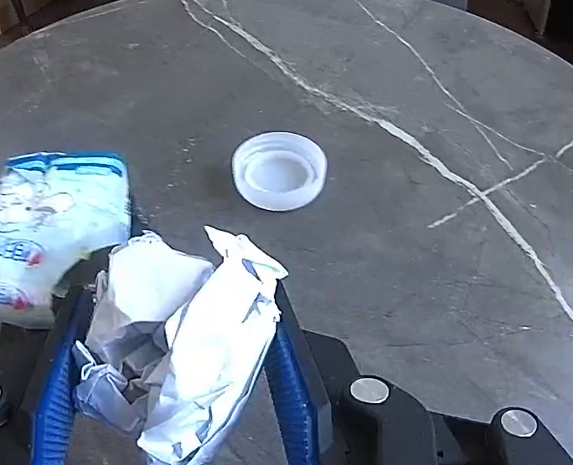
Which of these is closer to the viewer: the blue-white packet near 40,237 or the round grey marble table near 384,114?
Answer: It looks like the blue-white packet is nearer.
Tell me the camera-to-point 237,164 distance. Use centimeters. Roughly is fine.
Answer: Approximately 22 cm.
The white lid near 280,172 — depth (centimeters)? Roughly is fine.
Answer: 23 cm or so.
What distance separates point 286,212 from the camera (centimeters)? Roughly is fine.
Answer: Maybe 22 cm.
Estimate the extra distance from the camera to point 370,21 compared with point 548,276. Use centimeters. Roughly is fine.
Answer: That's about 13 cm.
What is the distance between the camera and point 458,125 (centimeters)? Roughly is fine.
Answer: I'd estimate 26 cm.
